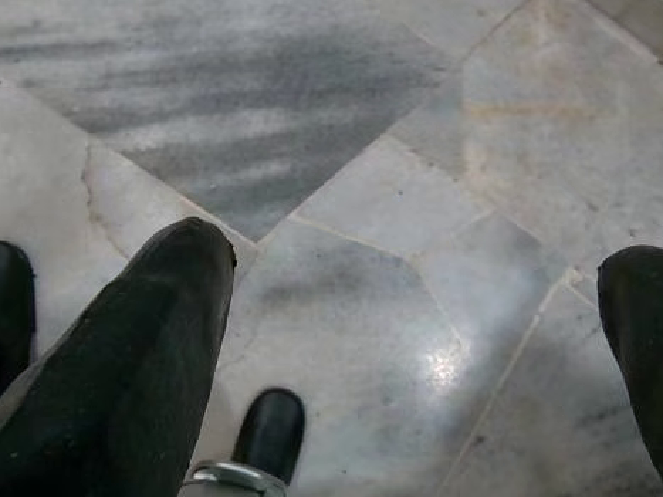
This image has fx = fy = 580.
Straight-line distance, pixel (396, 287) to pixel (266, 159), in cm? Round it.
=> 21 cm
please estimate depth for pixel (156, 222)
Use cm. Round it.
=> 67 cm
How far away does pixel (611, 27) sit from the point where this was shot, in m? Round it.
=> 0.70 m
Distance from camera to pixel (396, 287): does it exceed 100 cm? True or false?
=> false
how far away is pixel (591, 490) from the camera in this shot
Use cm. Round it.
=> 66 cm
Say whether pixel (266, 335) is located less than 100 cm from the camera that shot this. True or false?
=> true
